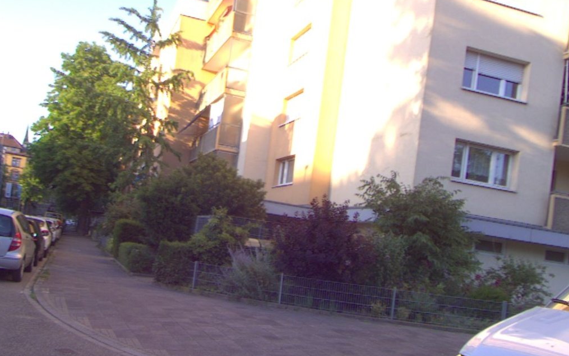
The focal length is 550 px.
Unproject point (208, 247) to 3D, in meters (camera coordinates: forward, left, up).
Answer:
(14.15, 1.97, -1.71)

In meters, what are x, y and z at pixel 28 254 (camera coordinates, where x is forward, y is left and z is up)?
(12.94, 6.32, -1.79)

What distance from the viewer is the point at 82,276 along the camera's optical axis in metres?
14.7

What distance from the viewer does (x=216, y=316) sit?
398 inches

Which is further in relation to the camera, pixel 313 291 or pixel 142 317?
pixel 313 291

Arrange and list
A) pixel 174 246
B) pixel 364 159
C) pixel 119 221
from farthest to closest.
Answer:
pixel 119 221
pixel 364 159
pixel 174 246

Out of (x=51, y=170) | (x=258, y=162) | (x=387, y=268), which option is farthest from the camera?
(x=51, y=170)

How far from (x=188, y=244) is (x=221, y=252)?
3.15 feet

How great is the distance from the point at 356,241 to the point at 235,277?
298 centimetres

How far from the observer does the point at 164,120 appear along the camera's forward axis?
34.7m

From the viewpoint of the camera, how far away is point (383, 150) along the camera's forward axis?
63.6ft

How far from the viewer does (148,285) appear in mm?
14433

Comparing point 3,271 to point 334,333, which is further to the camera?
point 3,271

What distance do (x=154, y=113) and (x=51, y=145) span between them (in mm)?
20502

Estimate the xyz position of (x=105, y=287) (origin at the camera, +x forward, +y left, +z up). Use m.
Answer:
(12.66, 4.29, -2.51)

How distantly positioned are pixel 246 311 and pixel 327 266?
7.49 feet

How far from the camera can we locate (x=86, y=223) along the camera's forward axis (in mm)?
51790

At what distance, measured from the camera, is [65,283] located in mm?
12471

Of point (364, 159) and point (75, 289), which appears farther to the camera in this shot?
point (364, 159)

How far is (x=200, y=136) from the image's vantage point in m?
33.7

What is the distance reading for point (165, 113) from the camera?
34558 millimetres

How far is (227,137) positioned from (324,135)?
7.24 meters

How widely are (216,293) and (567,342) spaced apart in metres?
10.8
